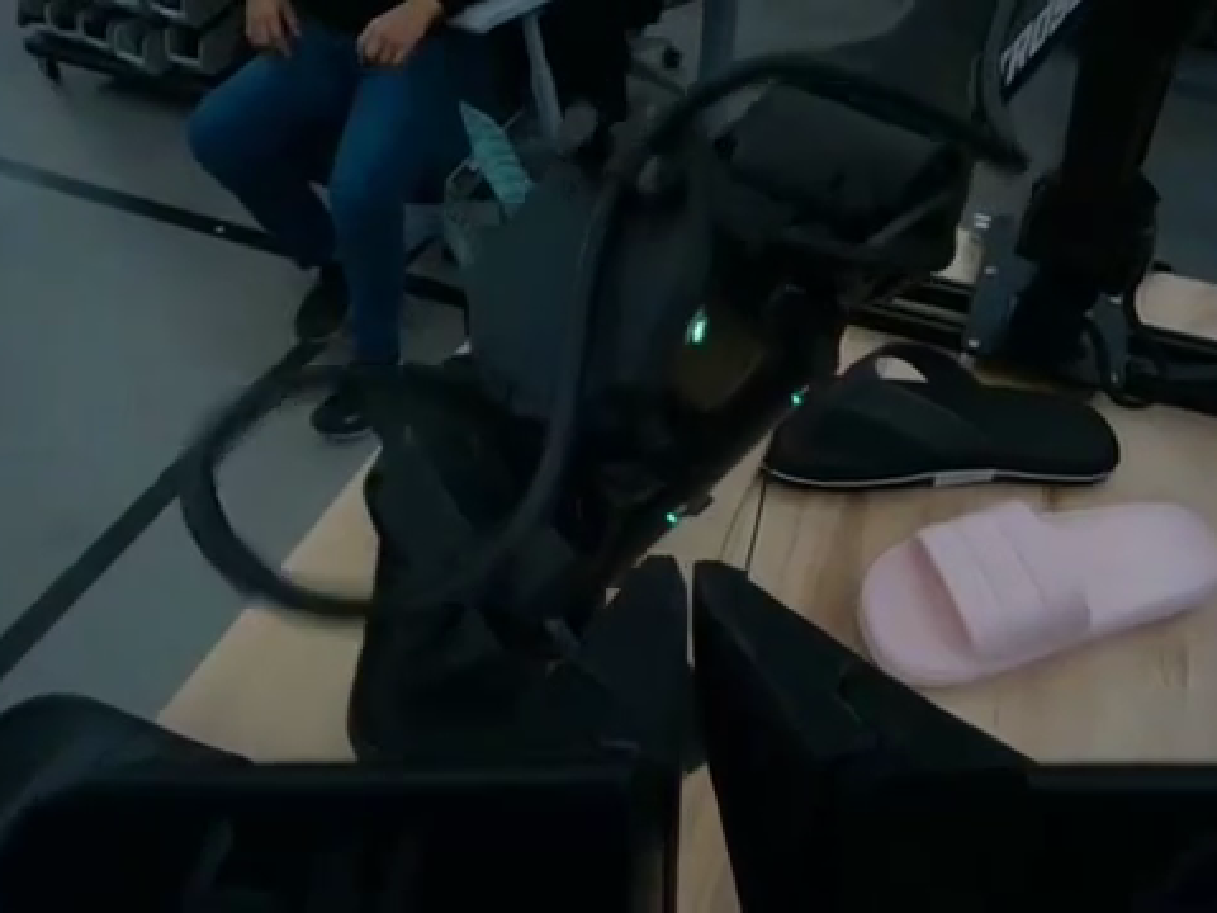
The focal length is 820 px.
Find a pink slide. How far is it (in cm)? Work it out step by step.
Pixel: (1015, 584)
Opposite edges: (1014, 504), (1062, 648)
Apparent size = √((1062 - 1014)² + (648 - 504)²) = 152 px
True size ≈ 9.2 cm
Depth = focal length · true size / apparent size = 820 · 9.2 / 152 = 49.6 cm
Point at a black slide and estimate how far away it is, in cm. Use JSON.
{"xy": [878, 432], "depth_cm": 59.5}
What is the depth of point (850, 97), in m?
0.25
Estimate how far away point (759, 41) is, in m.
2.89
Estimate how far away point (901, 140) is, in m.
0.25
